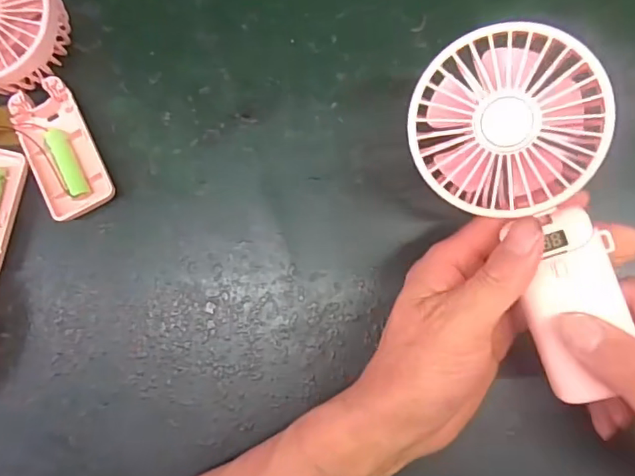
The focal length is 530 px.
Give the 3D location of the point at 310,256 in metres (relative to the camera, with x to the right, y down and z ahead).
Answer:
(-0.005, 0.012, 0.344)

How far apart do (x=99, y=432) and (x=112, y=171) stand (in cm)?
17.3

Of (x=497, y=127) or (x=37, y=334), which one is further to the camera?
(x=37, y=334)

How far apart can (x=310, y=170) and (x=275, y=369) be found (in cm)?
13.3

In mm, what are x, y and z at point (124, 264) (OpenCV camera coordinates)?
(-132, 18, 352)

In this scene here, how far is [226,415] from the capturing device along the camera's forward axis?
1.118ft

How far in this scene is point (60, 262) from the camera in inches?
13.92

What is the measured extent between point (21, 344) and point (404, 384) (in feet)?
0.86

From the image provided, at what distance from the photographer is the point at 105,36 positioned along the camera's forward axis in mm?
369

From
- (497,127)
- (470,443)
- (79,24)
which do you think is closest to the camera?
(497,127)

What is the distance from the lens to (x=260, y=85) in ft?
1.17

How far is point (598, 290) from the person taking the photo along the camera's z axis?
253mm

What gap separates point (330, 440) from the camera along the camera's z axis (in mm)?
274

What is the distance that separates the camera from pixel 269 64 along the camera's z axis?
1.170 feet

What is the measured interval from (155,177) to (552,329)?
0.26m

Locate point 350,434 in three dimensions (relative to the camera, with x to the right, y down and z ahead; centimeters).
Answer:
(1.6, 9.9, 26.9)

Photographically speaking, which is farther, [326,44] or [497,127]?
[326,44]

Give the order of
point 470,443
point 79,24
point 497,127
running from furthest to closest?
point 79,24 > point 470,443 > point 497,127

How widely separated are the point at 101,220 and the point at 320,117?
0.17 meters

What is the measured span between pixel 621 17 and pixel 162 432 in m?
0.40

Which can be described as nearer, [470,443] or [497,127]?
[497,127]

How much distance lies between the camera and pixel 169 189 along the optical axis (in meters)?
0.35

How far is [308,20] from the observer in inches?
14.11
